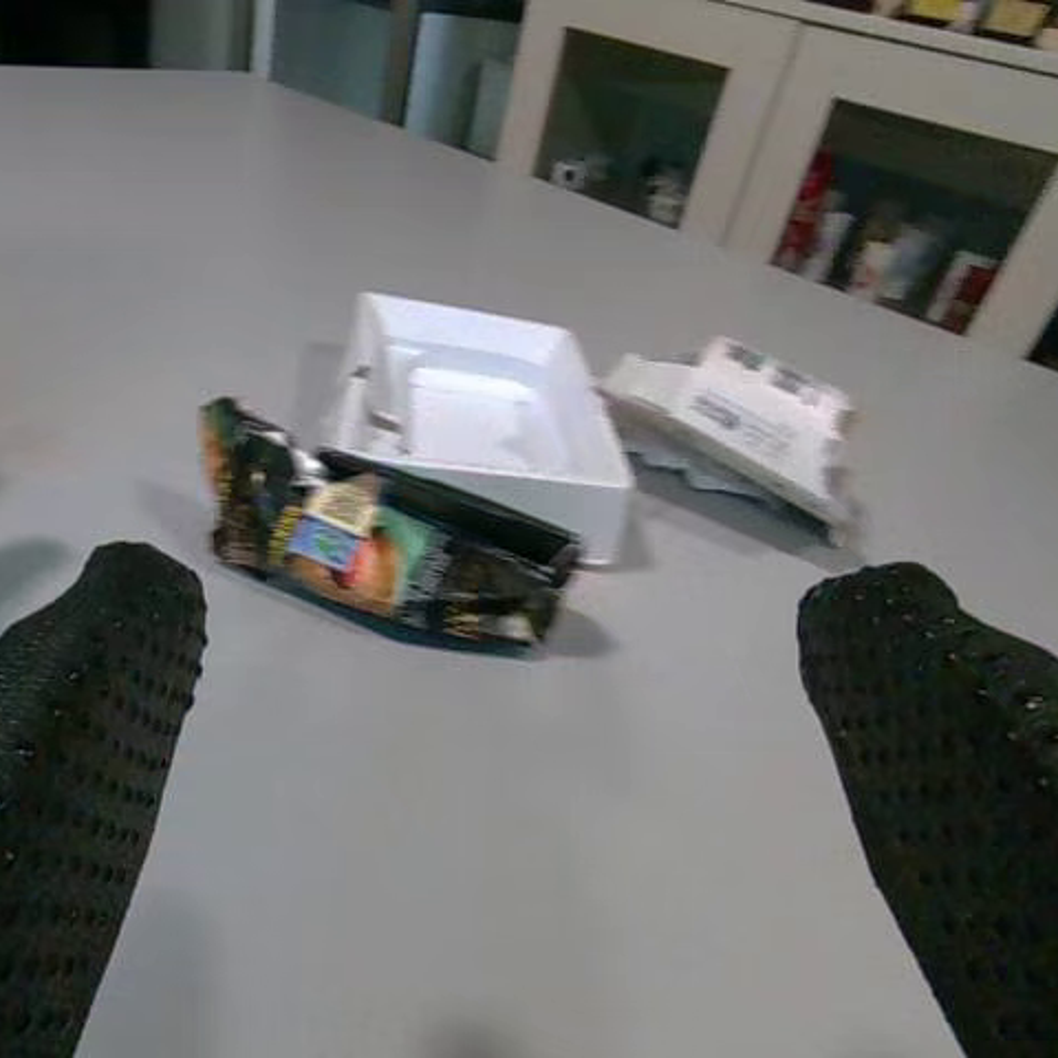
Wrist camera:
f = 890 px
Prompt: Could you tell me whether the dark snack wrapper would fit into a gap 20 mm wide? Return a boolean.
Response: false

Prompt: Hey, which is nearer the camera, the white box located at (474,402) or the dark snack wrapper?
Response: dark snack wrapper

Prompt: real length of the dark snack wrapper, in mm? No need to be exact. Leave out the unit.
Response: 113

